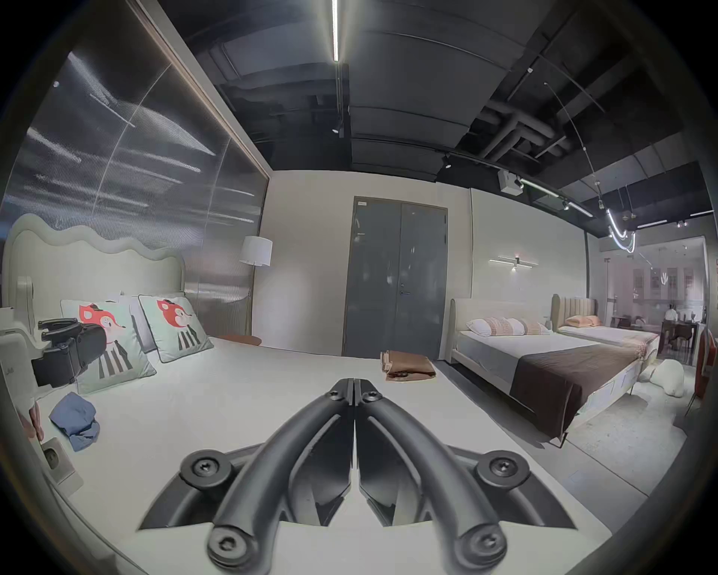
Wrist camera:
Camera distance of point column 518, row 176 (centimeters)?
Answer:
Point column 518, row 176 sits about 218.9cm away.
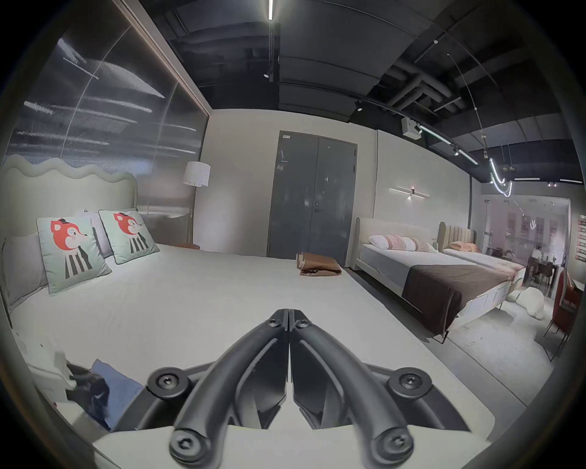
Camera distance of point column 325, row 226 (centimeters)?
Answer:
Point column 325, row 226 sits about 302.4cm away.
